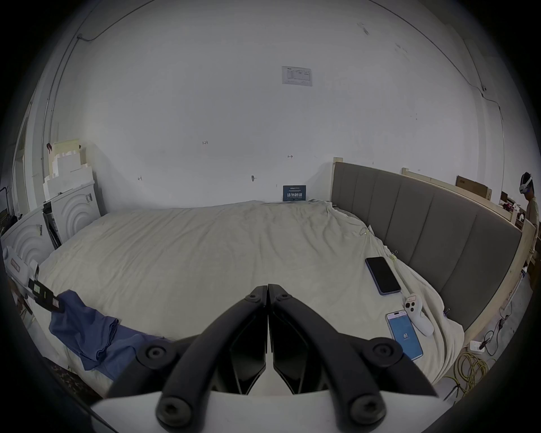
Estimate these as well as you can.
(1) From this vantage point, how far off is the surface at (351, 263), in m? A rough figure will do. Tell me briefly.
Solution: The surface at (351, 263) is at a depth of 0.49 metres.
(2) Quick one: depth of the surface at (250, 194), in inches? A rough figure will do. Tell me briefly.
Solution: The estimated depth of the surface at (250, 194) from the camera is 46 inches.
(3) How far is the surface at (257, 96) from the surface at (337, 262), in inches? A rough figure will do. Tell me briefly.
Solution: Between the surface at (257, 96) and the surface at (337, 262), the distance is 44 inches.
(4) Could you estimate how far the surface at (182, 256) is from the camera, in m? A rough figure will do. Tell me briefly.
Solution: The surface at (182, 256) sits 0.54 metres from the camera.
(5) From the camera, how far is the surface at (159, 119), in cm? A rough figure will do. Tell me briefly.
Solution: The distance from the camera to the surface at (159, 119) is 88 centimetres.
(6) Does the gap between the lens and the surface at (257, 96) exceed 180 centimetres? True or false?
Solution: False
